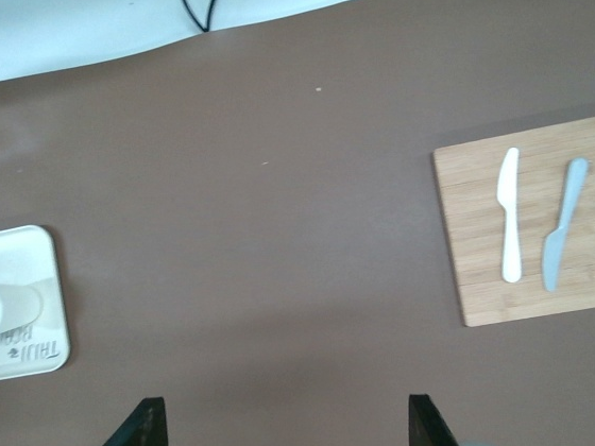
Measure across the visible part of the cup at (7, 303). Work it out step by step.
Actual size ≈ 6.3 cm
Endpoints: (7, 285), (7, 330)
Size in the image = 330 - 285 = 45 px
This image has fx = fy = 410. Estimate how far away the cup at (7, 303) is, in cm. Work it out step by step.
Depth = focal length · actual size / size in the image = 410 · 6.3 / 45 = 57.4 cm
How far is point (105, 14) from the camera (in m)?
0.60
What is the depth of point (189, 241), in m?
0.59
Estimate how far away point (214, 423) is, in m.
0.58
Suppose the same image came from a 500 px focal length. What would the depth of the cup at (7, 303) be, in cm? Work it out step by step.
Depth = focal length · actual size / size in the image = 500 · 6.3 / 45 = 70.0 cm
